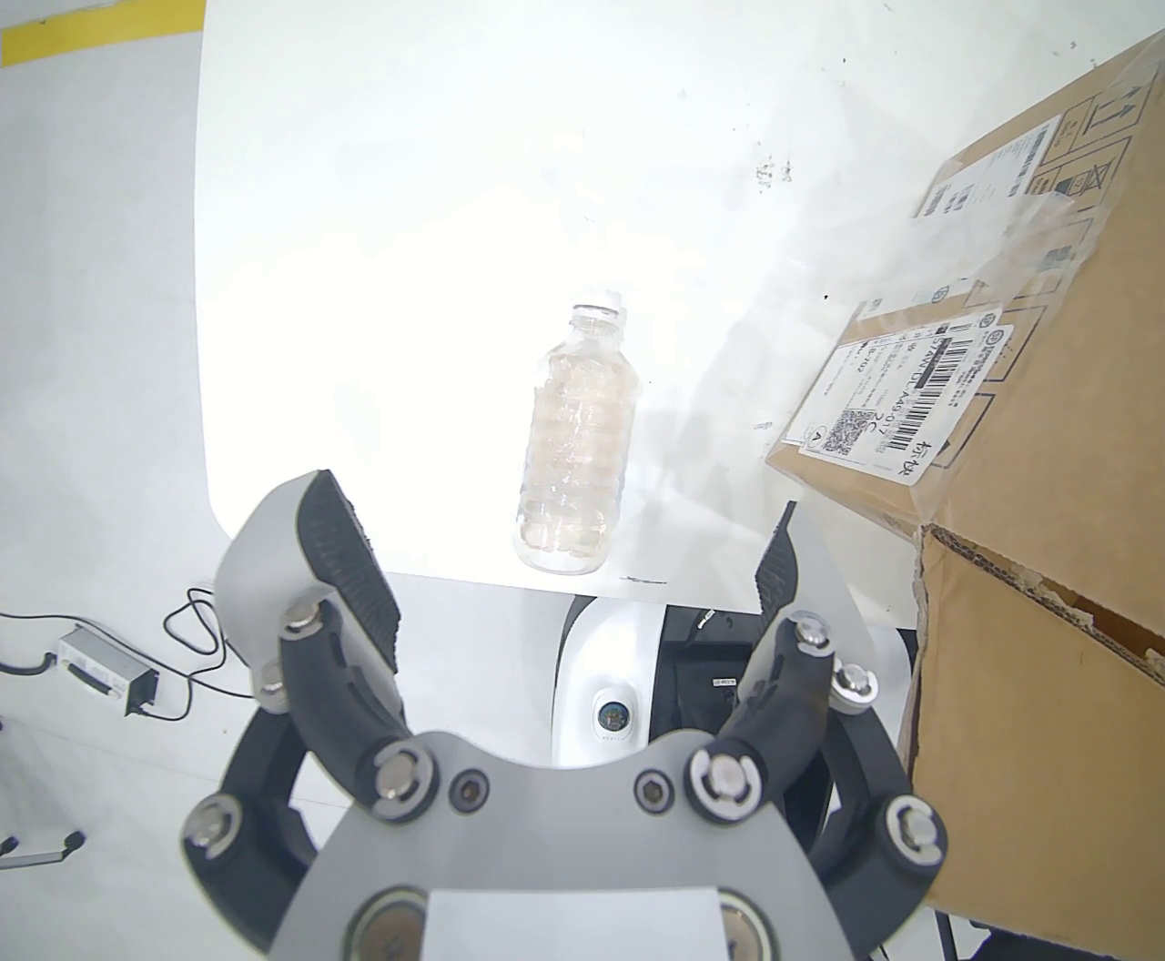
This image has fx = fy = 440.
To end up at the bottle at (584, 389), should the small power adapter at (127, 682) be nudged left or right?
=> right
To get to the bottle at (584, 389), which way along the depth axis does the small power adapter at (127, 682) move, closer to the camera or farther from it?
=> closer
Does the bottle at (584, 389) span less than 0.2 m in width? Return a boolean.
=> True
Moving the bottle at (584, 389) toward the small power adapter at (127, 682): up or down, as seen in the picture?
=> down
